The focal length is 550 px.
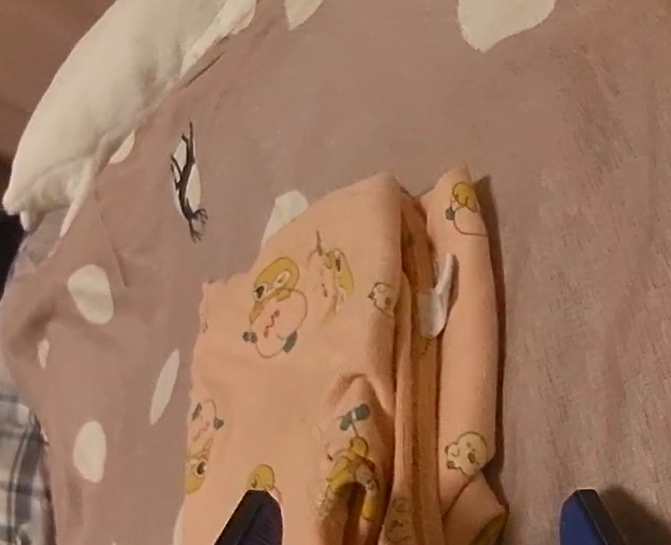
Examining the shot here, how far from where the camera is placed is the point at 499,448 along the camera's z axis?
14.5 cm

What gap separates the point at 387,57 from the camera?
30.0cm

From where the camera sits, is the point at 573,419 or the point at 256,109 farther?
the point at 256,109

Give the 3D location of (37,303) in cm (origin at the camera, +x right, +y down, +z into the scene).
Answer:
(-38.2, 2.4, 63.0)

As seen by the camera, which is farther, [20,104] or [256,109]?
[20,104]

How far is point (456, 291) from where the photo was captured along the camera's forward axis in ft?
0.600

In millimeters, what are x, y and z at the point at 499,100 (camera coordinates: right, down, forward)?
(67, -76, 221)

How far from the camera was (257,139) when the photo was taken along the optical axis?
1.281ft

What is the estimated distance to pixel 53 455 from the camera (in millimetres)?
743

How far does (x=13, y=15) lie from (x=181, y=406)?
4.304 ft

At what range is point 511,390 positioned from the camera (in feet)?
0.494

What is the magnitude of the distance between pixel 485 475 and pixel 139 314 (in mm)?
476

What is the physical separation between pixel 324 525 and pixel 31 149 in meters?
0.689

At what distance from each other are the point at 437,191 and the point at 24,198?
67.0cm

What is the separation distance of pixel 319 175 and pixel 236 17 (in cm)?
29.3

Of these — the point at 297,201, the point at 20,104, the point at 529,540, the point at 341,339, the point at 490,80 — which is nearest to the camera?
the point at 529,540

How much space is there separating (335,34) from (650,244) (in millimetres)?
268

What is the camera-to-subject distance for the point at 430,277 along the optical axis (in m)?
0.198

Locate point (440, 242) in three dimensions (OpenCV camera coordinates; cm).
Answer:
(3.9, -1.1, 20.1)

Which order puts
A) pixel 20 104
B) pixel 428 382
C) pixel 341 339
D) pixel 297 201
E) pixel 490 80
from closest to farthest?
pixel 428 382 < pixel 341 339 < pixel 490 80 < pixel 297 201 < pixel 20 104

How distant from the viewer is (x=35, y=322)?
653 mm

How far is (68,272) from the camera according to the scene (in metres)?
0.587

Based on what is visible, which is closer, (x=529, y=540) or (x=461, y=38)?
(x=529, y=540)
